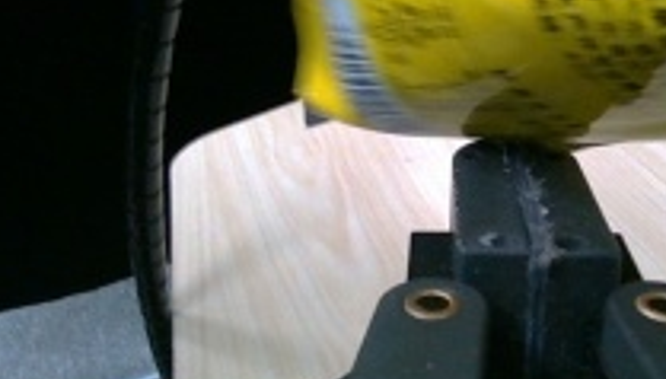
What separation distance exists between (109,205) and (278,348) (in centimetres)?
89.2

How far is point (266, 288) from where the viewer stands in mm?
275

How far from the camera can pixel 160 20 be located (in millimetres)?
135

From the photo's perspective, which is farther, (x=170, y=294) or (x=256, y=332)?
(x=170, y=294)

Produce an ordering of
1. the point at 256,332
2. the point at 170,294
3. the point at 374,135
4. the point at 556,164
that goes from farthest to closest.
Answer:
the point at 374,135, the point at 170,294, the point at 256,332, the point at 556,164

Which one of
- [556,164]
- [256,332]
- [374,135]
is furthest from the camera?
[374,135]

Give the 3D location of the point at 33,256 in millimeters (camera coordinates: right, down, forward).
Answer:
(-444, 98, 1127)

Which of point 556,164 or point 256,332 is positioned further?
point 256,332

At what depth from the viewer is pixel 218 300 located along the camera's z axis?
0.916 feet

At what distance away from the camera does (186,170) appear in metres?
0.376

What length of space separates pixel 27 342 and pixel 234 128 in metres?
1.189

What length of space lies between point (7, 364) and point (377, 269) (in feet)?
4.268

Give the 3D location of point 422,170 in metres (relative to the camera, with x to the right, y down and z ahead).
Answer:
(0.040, -0.009, 0.305)

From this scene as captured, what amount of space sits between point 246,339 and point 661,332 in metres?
0.205

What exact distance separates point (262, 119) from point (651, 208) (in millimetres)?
226

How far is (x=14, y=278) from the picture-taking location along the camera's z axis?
115.7 centimetres

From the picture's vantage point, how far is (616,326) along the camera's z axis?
6.8 centimetres

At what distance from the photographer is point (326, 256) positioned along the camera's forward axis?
280 millimetres

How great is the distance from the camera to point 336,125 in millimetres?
362

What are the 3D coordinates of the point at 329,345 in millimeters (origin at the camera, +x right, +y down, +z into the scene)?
(0, 52, 240)

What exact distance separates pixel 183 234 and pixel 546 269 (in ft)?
0.874

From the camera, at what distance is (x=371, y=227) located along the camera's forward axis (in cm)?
28.4
